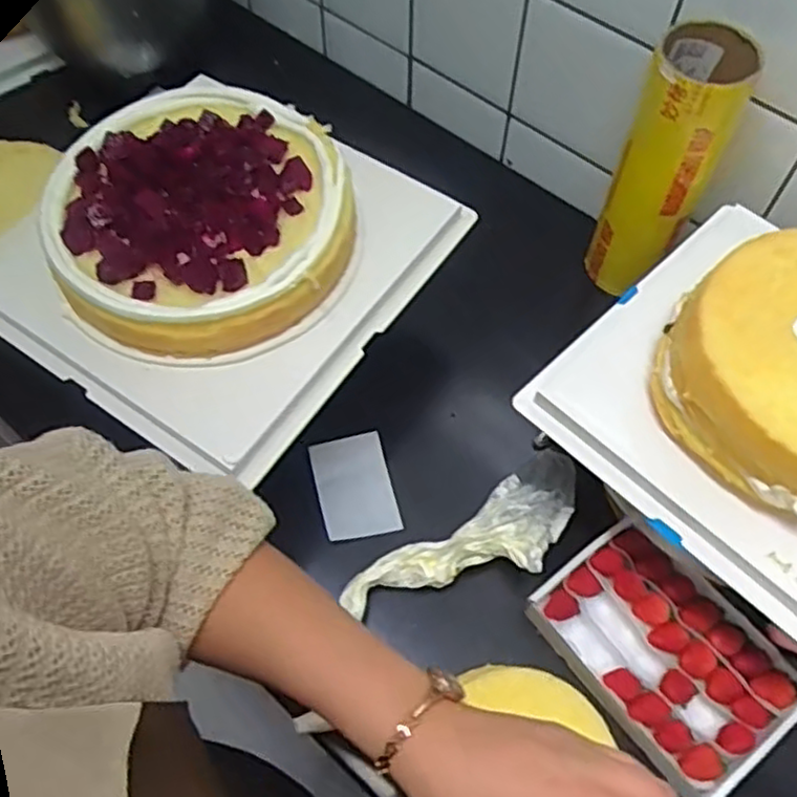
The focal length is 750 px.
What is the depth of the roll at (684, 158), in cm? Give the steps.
Endpoints: (723, 22), (613, 295)
Actual size ≈ 27.2 cm
Apparent size = √((723 - 613)² + (295 - 22)²) = 294 px
Distance = focal length × actual size / apparent size = 750 × 27.2 / 294 = 69.4 cm
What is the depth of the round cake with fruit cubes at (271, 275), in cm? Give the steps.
Endpoints: (39, 219), (356, 219)
Actual size ≈ 25.9 cm
Apparent size = 356 - 39 = 317 px
Distance = focal length × actual size / apparent size = 750 × 25.9 / 317 = 61.3 cm
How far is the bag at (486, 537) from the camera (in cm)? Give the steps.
Endpoints: (354, 617), (575, 468)
Actual size ≈ 22.7 cm
Apparent size = √((575 - 354)² + (617 - 468)²) = 267 px
Distance = focal length × actual size / apparent size = 750 × 22.7 / 267 = 63.8 cm
